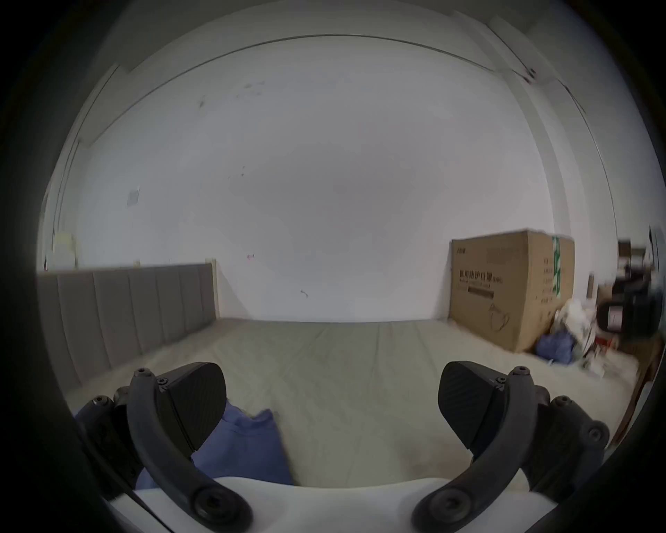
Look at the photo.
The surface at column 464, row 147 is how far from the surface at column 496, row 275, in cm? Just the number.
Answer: 102.3
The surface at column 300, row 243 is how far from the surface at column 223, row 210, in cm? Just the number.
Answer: 57.8
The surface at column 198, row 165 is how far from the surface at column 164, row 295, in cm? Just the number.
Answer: 102.7
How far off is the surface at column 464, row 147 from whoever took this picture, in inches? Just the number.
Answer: 42.3
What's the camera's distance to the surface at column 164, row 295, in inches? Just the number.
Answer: 25.9
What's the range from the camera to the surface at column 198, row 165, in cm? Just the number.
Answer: 111.3
